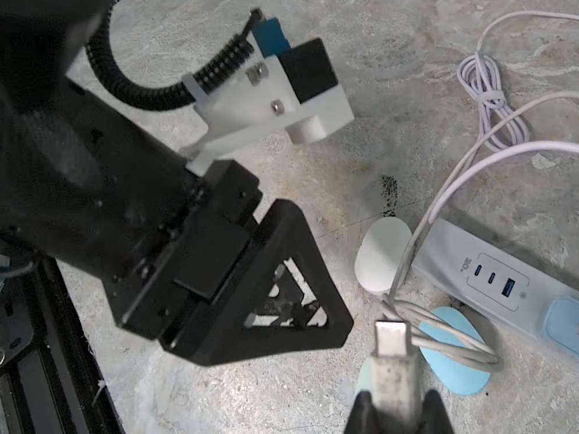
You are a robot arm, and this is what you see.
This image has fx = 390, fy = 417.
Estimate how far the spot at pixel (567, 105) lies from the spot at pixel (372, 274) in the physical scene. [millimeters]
237
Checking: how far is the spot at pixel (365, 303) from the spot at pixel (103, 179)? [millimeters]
223
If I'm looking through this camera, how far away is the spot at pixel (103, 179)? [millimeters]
159
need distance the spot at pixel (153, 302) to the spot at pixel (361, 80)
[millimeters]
325
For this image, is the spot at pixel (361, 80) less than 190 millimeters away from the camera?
No
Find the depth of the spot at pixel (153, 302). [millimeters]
154
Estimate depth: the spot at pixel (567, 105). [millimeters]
311
